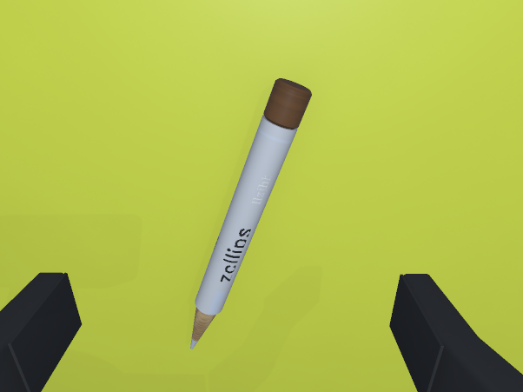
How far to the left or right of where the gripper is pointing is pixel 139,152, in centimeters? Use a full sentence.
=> For the fingers to line up with pixel 139,152, the hand should shift 4 centimeters to the left.
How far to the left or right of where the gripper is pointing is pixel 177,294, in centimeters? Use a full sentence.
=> For the fingers to line up with pixel 177,294, the hand should shift 3 centimeters to the left.
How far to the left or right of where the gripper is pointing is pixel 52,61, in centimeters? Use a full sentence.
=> For the fingers to line up with pixel 52,61, the hand should shift 7 centimeters to the left.
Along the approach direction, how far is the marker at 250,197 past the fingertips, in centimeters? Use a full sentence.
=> The forward distance from the fingertips along the gripper's axis to the marker at 250,197 is 3 centimeters.
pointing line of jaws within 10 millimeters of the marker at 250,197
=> No
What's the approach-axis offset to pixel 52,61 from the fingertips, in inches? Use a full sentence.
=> Moving straight along its axis, the tool tip reaches the level of pixel 52,61 after 2 inches.
